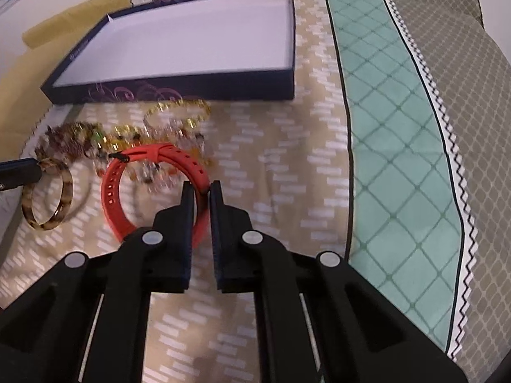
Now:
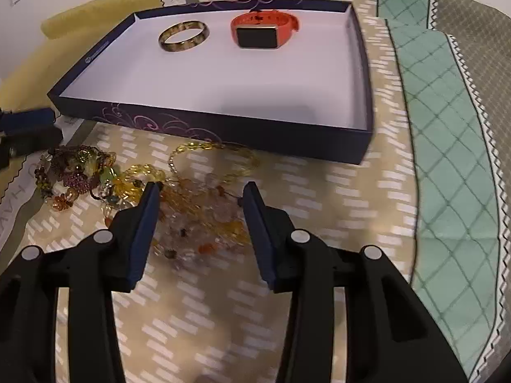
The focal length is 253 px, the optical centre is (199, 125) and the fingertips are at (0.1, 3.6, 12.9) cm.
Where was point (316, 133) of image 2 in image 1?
[253, 78]
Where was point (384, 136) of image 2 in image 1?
[315, 78]
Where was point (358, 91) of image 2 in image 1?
[288, 46]
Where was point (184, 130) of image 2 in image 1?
[153, 94]
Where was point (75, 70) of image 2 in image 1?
[61, 66]
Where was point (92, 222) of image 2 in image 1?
[86, 177]
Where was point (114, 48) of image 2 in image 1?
[93, 43]
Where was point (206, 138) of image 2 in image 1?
[171, 98]
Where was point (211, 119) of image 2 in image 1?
[171, 77]
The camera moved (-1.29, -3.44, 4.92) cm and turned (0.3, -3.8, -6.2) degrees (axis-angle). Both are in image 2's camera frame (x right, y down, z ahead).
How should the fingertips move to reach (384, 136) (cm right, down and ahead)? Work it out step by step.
Same point in image 1: (315, 78)
Lens distortion: too large to triangulate
Estimated depth: about 14.0 cm
Right of the camera: about 12.7 cm
Down from the camera: about 0.7 cm
Offset = (right, down, depth) - fingertips = (12.7, 0.7, 14.0) - (0.1, 3.6, 12.9) = (12.6, -2.9, 1.1) cm
If I closed now, would that point be between the fingertips? no
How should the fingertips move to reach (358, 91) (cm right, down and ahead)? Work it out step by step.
Same point in image 1: (288, 46)
Lens distortion: too large to triangulate
Estimated depth: about 16.4 cm
Right of the camera: about 12.1 cm
Down from the camera: about -2.6 cm
Offset = (right, down, depth) - fingertips = (12.1, -2.6, 16.4) - (0.1, 3.6, 12.9) = (12.0, -6.2, 3.5) cm
If I closed now, would that point be between the fingertips? no
